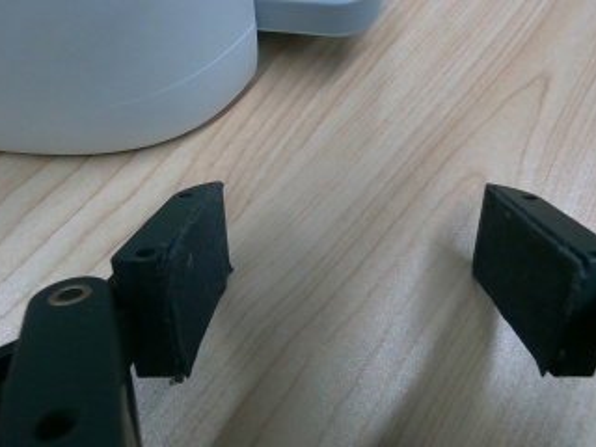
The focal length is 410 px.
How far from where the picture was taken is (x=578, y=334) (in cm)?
6.3

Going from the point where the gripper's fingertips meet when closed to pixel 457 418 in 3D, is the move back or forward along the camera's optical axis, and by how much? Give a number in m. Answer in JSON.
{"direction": "back", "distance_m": 0.019}

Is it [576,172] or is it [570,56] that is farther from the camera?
[570,56]

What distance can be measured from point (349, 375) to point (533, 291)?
45 millimetres

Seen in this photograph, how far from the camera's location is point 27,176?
122mm

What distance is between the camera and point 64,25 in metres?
0.087

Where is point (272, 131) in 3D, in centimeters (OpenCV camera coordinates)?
(-0.7, -2.8, 12.5)

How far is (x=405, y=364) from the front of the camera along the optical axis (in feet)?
0.308

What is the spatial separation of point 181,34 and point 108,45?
0.016 metres

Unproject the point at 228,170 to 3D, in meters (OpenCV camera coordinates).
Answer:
(-0.020, -0.016, 0.120)

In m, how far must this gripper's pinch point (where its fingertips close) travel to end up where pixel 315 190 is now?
0.012

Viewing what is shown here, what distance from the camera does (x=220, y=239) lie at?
9.4cm

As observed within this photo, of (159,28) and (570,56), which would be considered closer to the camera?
(159,28)

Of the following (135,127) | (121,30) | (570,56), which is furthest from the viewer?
(570,56)

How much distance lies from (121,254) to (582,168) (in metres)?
0.125

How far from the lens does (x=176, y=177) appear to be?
0.120 metres

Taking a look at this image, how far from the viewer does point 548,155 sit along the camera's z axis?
11.8cm

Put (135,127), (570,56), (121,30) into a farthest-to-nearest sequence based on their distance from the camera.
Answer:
(570,56), (135,127), (121,30)

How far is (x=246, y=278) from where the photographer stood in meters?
0.105

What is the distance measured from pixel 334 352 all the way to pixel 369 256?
0.027m

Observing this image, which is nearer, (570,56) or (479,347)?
(479,347)

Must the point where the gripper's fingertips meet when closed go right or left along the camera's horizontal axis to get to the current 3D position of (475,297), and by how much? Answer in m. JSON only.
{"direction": "right", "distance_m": 0.033}

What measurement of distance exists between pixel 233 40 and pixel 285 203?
0.046 meters

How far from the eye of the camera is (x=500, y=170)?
11.6 centimetres

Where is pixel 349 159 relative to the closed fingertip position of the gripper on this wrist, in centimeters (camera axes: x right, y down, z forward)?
(0.3, -1.5, 1.3)

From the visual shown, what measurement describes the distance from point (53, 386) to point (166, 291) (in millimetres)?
21

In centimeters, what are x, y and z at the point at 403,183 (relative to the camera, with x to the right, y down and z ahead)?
(3.1, -1.2, 11.5)
